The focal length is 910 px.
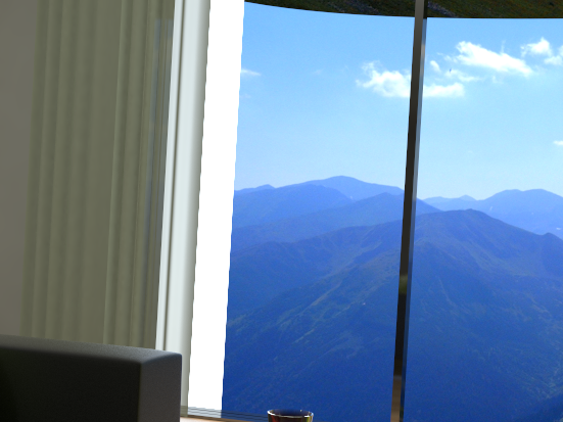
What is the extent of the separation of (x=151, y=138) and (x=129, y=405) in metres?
2.67

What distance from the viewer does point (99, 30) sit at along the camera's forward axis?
4.86 m

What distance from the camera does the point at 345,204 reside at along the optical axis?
10653mm

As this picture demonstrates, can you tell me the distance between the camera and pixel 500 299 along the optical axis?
33.7 feet

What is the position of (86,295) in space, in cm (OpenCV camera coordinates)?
(-102, 45, 480)

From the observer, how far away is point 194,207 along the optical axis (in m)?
4.64

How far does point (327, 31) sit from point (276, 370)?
4016mm

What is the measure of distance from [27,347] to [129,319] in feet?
7.88

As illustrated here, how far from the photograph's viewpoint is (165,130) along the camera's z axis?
15.5ft

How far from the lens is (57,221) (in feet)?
16.1

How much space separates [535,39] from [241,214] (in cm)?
391

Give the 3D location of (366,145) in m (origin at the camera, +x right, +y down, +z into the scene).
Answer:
(1.00, -0.77, 10.66)

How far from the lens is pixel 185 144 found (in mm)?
4674

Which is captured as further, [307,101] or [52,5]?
[307,101]

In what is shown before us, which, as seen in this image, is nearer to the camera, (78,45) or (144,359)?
(144,359)

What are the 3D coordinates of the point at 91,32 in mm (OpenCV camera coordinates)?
(-998, -939, 4918)

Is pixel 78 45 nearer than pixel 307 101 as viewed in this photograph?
Yes

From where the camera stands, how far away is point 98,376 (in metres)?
2.29

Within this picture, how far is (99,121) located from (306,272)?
603 centimetres

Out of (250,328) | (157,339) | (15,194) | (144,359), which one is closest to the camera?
(144,359)

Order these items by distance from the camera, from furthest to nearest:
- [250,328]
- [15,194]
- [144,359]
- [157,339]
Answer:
[250,328], [15,194], [157,339], [144,359]

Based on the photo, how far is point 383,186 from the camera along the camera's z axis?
10.6 m

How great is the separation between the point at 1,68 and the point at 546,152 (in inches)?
266
